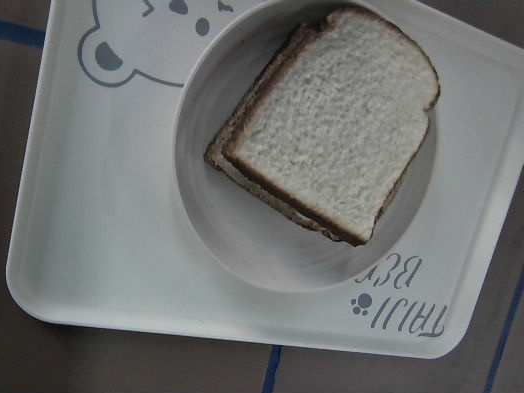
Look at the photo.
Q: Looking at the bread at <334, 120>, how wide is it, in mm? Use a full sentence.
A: The bread at <334, 120> has a width of 112 millimetres.
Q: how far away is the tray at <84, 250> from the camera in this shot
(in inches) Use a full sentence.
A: From the lens, the tray at <84, 250> is about 12.1 inches away.
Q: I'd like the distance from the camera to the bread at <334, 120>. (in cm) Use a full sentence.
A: From the lens, the bread at <334, 120> is about 28.3 centimetres away.
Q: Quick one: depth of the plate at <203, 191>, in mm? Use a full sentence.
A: Seen from the camera, the plate at <203, 191> lies at a depth of 311 millimetres.
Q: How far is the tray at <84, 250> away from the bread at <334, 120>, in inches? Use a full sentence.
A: Going straight from the tray at <84, 250> to the bread at <334, 120> covers 7.0 inches.
